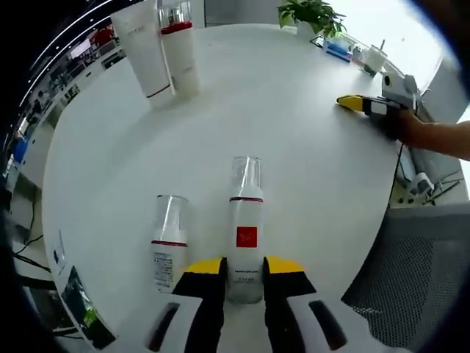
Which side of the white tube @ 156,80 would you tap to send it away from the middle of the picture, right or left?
right
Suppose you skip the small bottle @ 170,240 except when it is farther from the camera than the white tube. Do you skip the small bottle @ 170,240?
yes
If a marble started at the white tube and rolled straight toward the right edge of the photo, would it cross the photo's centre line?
yes
